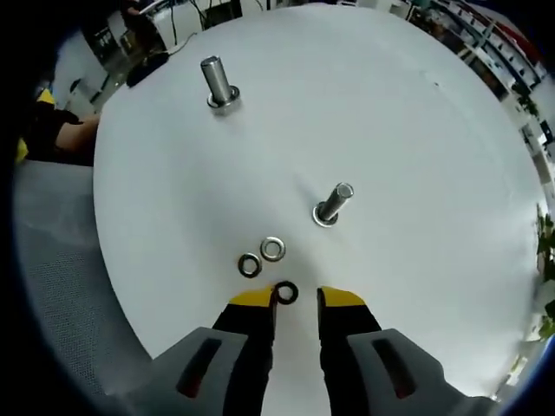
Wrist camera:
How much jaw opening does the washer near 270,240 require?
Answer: 1.9cm
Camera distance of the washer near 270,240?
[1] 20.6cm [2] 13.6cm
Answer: 2
